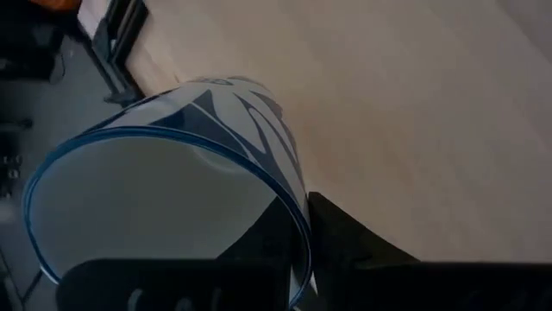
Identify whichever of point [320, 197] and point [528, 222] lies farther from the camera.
point [528, 222]

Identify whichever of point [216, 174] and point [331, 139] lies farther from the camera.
point [331, 139]

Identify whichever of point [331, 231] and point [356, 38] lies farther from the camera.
point [356, 38]

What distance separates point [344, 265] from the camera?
0.064 m

